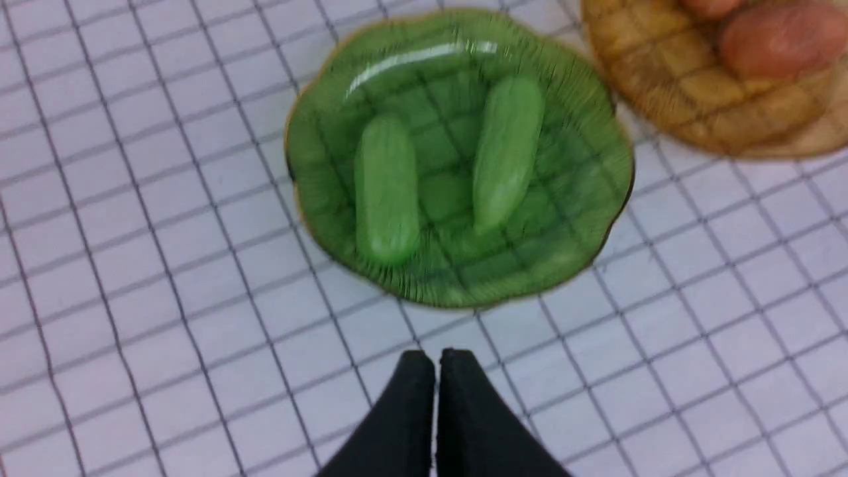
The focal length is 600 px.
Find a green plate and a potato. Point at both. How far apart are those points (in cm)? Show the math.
Green plate: pixel (416, 68), depth ≈ 47.3 cm
Potato: pixel (782, 40), depth ≈ 46.0 cm
Difference in the image plane ≈ 28.1 cm
Depth difference = 47.3 - 46.0 = 1.3 cm
Straight-line distance = sqrt(difference in the image plane^2 + depth difference^2) = sqrt(28.1^2 + 1.3^2) = 28.1 cm
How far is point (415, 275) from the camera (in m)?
0.439
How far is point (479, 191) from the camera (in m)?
0.433
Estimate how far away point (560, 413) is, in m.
0.425
